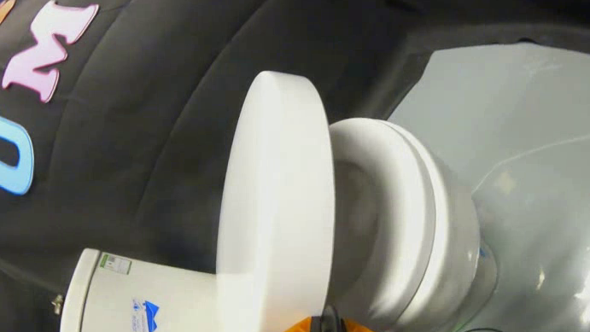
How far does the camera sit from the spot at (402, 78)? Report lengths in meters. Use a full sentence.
In this image, the depth of the spot at (402, 78) is roughly 0.920 meters.
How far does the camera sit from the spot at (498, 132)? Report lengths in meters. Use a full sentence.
In this image, the depth of the spot at (498, 132) is roughly 0.517 meters.
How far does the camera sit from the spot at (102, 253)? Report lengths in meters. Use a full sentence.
In this image, the depth of the spot at (102, 253) is roughly 0.462 meters.
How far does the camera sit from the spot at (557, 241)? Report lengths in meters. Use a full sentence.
In this image, the depth of the spot at (557, 241) is roughly 0.295 meters.
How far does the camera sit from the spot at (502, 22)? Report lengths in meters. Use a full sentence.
In this image, the depth of the spot at (502, 22) is roughly 0.497 meters.
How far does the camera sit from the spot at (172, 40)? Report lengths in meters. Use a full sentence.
In this image, the depth of the spot at (172, 40) is roughly 0.642 meters.
